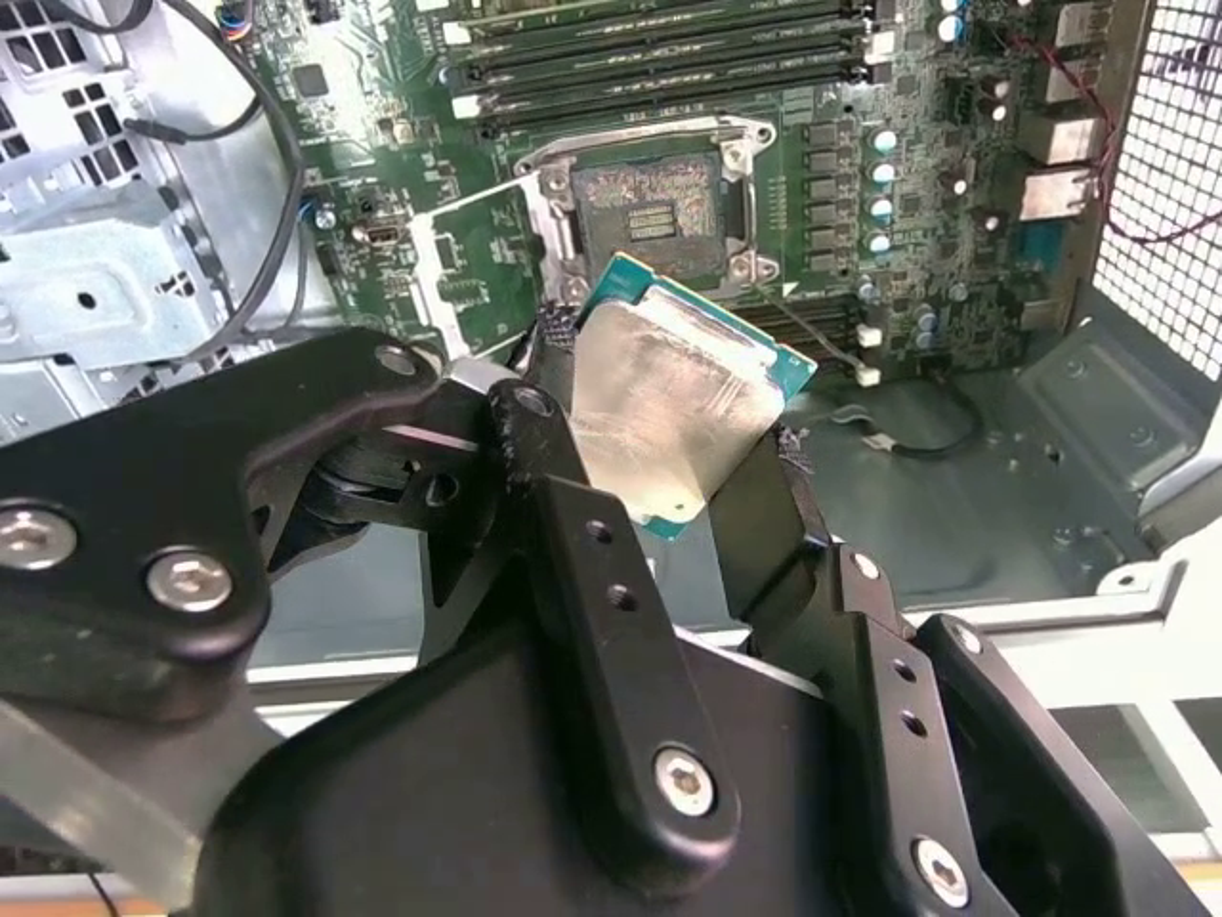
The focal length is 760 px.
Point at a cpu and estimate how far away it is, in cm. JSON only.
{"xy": [678, 402], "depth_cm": 14.6}
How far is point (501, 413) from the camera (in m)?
0.108
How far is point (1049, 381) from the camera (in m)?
0.284
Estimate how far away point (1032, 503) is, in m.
0.276
